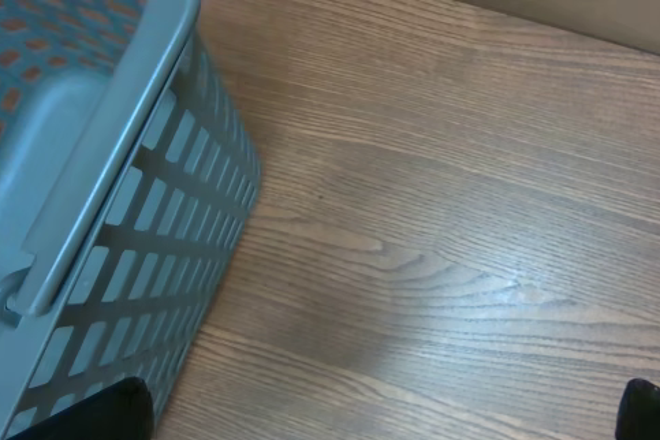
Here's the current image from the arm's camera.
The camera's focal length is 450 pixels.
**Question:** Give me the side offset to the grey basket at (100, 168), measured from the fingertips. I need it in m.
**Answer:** For the fingers to line up with the grey basket at (100, 168), the hand should shift 0.094 m left.

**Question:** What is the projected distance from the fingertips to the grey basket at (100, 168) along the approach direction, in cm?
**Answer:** Depth-wise, along the approach, the grey basket at (100, 168) lies in front of the fingers by 7.6 cm.

